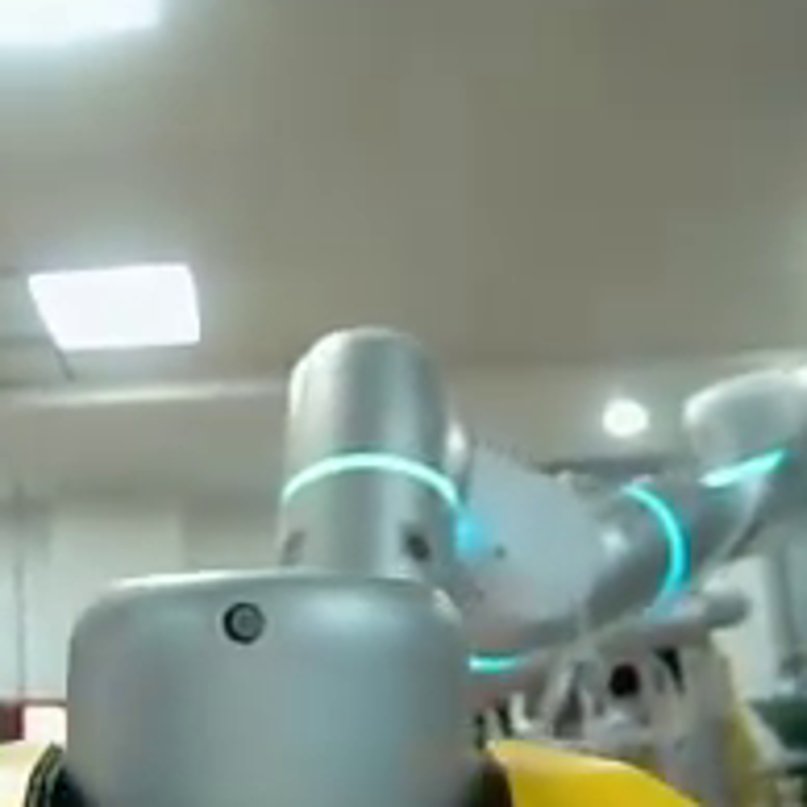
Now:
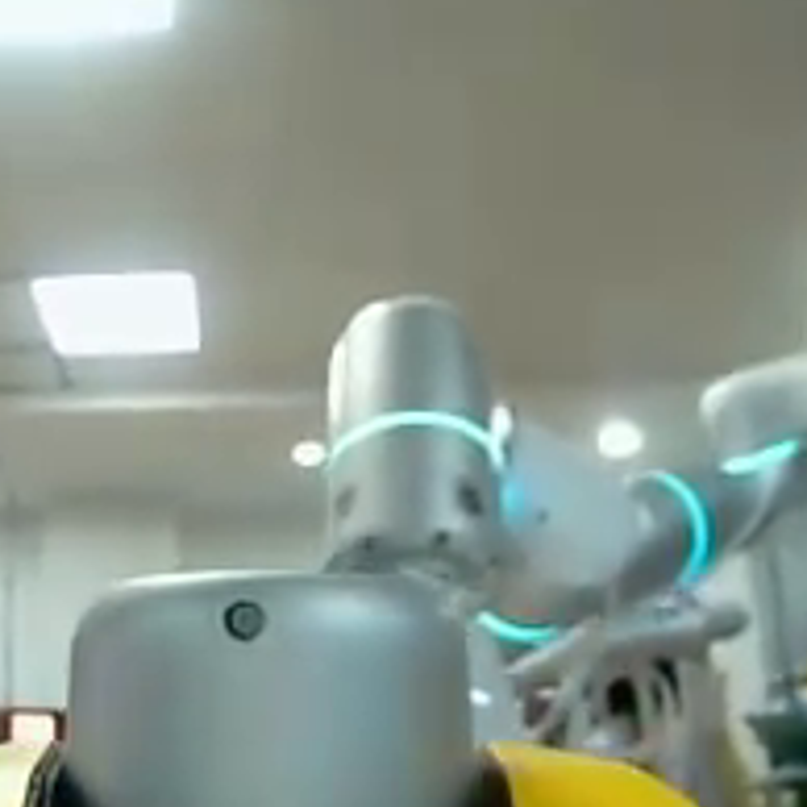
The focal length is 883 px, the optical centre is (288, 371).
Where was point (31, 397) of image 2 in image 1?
[33, 391]
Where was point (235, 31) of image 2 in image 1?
[221, 24]
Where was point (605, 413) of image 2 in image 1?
[609, 393]
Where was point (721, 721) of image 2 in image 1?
[727, 705]
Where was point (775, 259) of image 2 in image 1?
[777, 238]
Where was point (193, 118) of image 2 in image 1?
[183, 112]
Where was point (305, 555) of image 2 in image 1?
[312, 544]
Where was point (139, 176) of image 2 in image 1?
[132, 171]
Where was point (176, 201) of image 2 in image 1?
[171, 194]
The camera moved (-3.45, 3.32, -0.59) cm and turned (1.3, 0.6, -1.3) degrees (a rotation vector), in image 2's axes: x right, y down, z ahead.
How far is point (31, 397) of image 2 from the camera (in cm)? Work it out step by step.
In image 1: (33, 391)
Lens distortion: small
Corrected for the turn = (33, 391) rotated by (-1.3, -0.6, 1.3) degrees = (22, 405)
Shift in x = 22 - 31 = -9 px, too small to triangulate
Depth by eye: about 398.7 cm
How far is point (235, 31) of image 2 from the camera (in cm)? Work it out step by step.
In image 1: (221, 24)
Lens distortion: too large to triangulate
Depth by eye: about 210.3 cm
